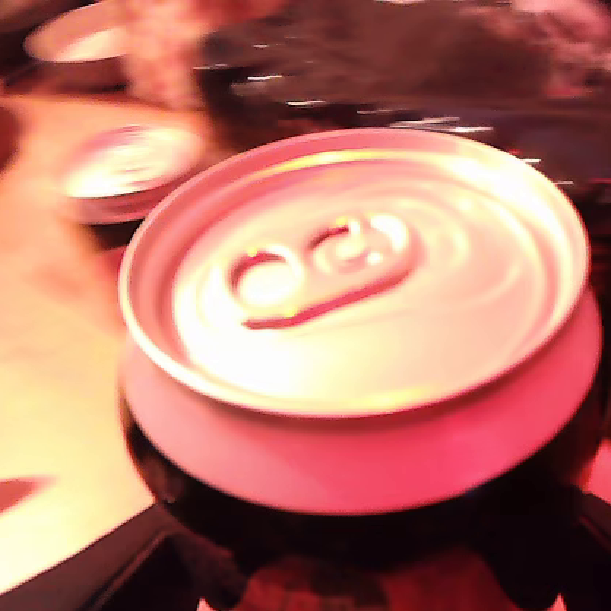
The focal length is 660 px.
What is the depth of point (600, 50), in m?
0.30
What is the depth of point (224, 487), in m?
0.07
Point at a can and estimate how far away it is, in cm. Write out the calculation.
Position in the image: (114, 179)
Edge pixels: (60, 182), (201, 163)
Size in pixels = sqrt((201 - 60)^2 + (182 - 163)^2) = 142 px
Actual size: about 5.7 cm
Depth = focal length * actual size / size in pixels = 660 * 5.7 / 142 = 26.5 cm
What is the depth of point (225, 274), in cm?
8.5
